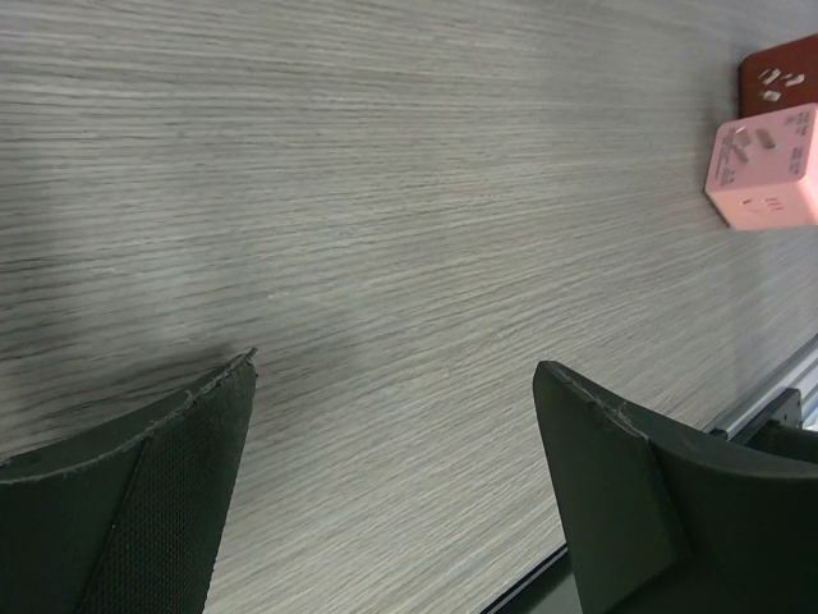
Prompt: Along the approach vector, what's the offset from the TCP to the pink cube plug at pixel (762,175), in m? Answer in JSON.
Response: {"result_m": 0.196}

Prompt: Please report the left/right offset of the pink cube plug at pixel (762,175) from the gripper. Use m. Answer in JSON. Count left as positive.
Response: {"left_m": -0.240}

